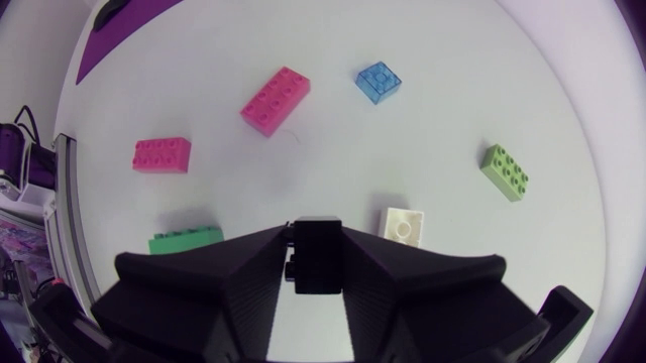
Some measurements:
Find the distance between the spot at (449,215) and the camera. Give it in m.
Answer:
0.187
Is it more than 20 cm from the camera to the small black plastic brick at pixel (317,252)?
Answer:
no
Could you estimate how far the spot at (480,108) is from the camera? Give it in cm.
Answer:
21.5
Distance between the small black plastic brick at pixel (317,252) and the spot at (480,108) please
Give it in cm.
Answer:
25.5
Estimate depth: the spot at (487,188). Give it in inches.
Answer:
7.6
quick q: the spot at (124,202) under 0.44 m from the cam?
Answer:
yes
